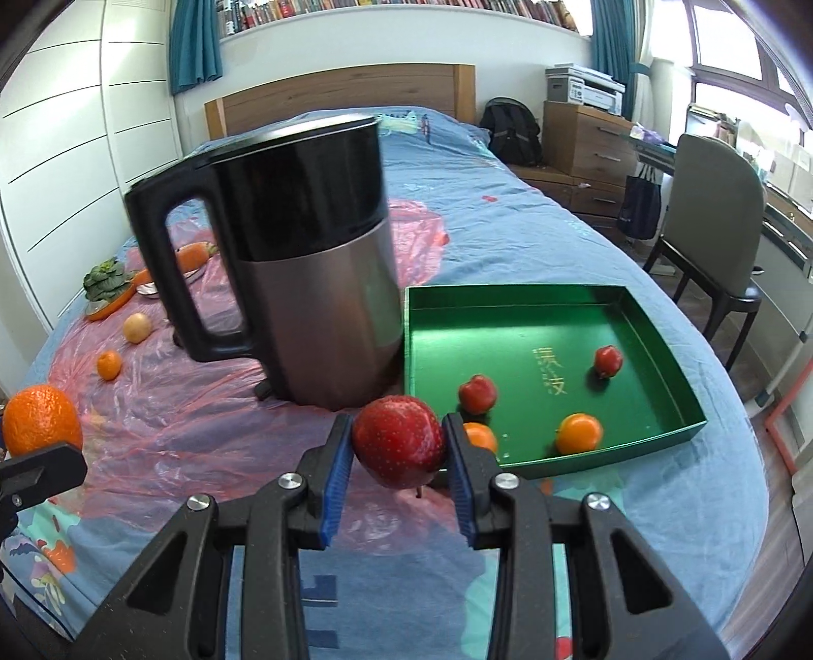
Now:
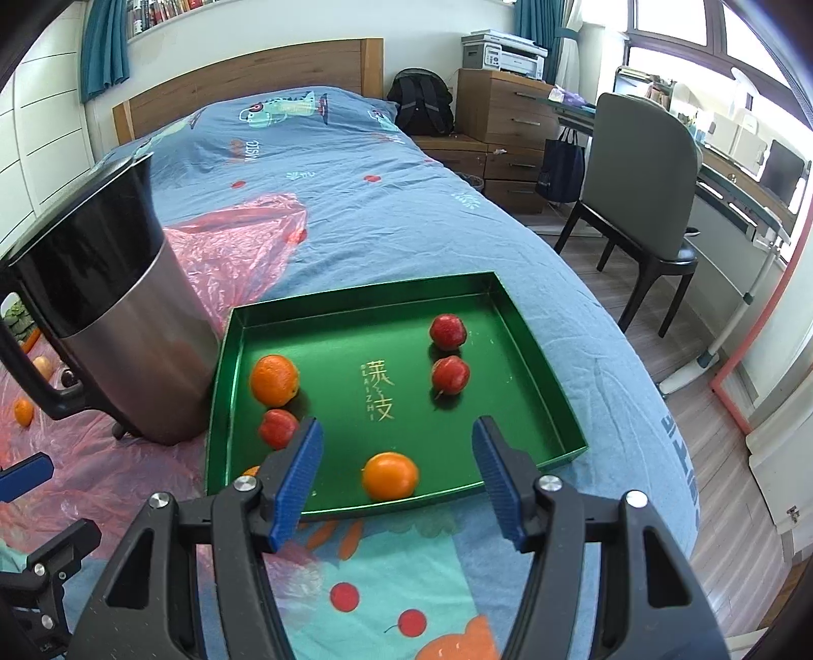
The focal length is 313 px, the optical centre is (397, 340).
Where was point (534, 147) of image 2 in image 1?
[615, 183]
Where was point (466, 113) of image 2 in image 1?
[552, 145]
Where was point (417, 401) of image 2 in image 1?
[582, 382]
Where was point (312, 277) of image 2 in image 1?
[469, 275]
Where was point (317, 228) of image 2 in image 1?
[457, 234]
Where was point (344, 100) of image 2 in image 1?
[443, 122]
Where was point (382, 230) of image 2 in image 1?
[519, 243]
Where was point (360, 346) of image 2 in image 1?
[528, 334]
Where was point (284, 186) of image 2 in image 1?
[406, 195]
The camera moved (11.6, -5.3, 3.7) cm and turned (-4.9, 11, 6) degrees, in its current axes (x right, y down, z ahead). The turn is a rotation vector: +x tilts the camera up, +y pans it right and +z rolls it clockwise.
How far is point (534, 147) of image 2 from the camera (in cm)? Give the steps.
In image 1: (615, 183)
Lens distortion: too large to triangulate
Estimated depth ≈ 137.5 cm
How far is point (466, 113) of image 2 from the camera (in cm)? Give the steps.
In image 1: (552, 145)
Lens distortion: too large to triangulate
Estimated depth ≈ 137.7 cm
